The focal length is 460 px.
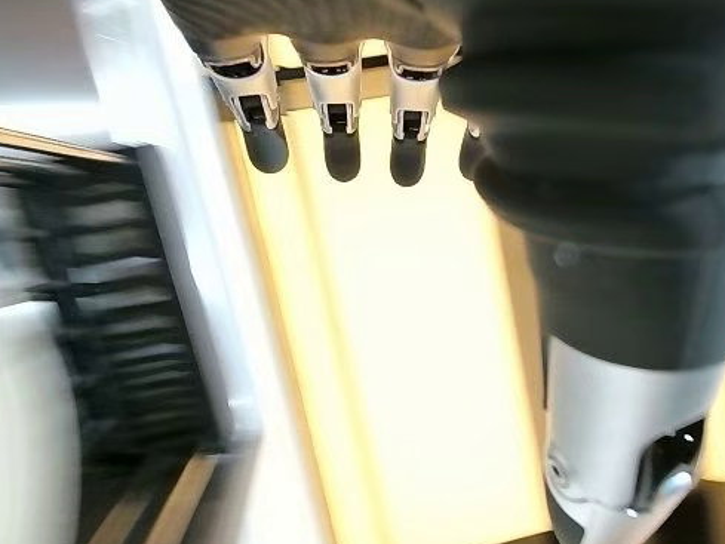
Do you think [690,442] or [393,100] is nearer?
[690,442]

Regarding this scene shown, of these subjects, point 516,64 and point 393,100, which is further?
point 393,100

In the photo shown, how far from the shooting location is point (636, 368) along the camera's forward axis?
64 mm

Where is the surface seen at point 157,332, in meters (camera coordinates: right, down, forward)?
(-0.092, 0.027, 0.212)

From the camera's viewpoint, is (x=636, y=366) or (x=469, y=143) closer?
(x=636, y=366)

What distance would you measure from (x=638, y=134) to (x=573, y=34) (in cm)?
1.3

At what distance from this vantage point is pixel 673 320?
0.059 metres

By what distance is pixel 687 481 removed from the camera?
0.070 m

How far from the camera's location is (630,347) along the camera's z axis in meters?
0.063

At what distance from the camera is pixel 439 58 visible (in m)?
0.118

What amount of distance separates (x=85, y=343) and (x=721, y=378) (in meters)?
0.221

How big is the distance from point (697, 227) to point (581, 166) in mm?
15

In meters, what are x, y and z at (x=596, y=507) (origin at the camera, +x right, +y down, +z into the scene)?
(0.039, 0.039, 0.076)

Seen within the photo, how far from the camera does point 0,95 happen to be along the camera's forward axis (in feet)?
0.672

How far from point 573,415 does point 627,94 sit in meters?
0.049

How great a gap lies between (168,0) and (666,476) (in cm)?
11.4

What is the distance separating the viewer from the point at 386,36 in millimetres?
88

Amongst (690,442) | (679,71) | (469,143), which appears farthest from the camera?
(469,143)

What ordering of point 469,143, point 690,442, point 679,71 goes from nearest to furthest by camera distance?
point 679,71, point 690,442, point 469,143

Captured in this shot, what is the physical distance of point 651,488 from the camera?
2.79 inches

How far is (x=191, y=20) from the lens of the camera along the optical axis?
0.088m

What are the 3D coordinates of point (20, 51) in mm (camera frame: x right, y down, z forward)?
(-148, -96, 205)

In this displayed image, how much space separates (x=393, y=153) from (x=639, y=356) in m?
0.129
